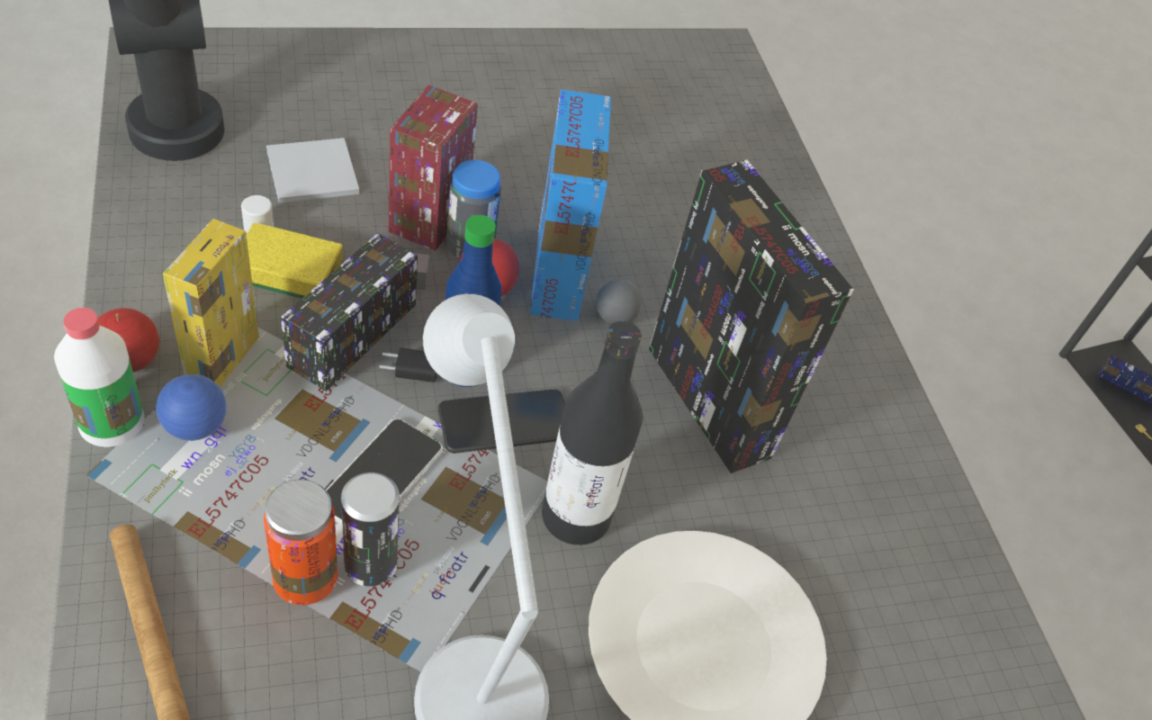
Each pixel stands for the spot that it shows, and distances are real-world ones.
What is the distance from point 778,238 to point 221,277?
22.37 inches

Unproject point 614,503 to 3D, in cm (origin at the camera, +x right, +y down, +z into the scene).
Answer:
(3.9, 14.7, 113.8)

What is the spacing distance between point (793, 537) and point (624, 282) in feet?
1.204

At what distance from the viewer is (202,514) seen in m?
1.135

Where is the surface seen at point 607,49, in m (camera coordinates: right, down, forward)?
(0.050, -0.491, 1.748)

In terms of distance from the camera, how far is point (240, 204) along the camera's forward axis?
1.421 meters

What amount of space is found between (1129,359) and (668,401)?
1.781 m

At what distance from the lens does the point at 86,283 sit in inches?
51.37

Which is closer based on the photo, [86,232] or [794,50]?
[86,232]

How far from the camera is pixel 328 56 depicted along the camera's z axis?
1.638 meters

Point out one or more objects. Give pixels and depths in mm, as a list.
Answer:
- jar (471, 200): 1332 mm
- plate (706, 633): 1125 mm

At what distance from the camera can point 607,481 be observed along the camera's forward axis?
108.4 cm

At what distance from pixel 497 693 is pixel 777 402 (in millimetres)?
414

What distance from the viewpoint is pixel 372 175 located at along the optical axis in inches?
58.61

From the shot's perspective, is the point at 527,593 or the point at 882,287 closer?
the point at 527,593

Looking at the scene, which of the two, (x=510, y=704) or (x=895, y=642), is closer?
(x=510, y=704)

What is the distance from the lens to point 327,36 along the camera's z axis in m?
1.668

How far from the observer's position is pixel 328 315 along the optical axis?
1209 mm
